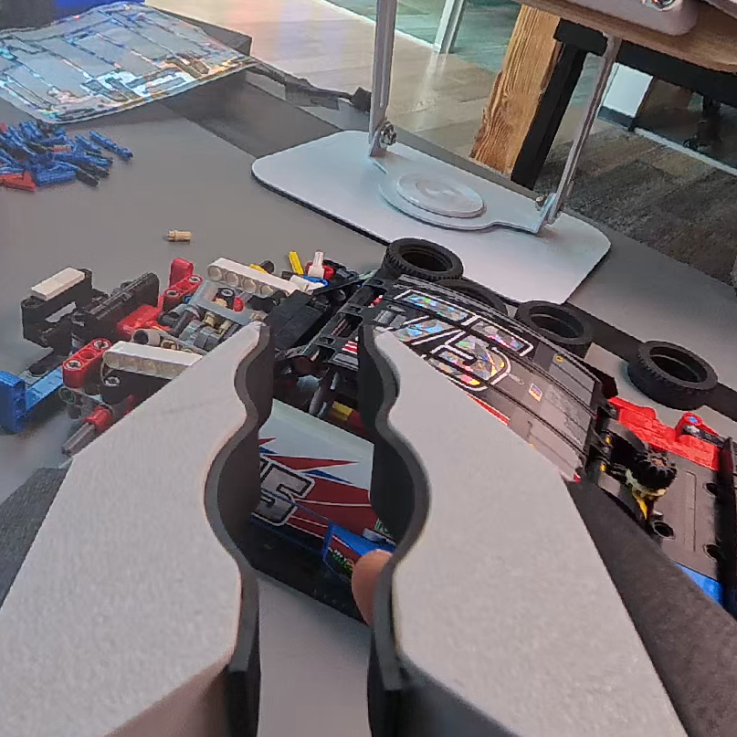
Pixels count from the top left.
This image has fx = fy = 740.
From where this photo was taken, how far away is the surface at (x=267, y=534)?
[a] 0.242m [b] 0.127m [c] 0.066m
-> [a]
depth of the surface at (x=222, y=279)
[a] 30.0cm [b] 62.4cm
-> [a]
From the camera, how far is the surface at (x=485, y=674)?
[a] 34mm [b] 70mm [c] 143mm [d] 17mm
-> [b]
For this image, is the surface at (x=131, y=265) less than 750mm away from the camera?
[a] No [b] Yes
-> [b]
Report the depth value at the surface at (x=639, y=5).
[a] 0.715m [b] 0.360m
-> [b]
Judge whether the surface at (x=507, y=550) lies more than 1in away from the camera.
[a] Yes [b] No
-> [a]
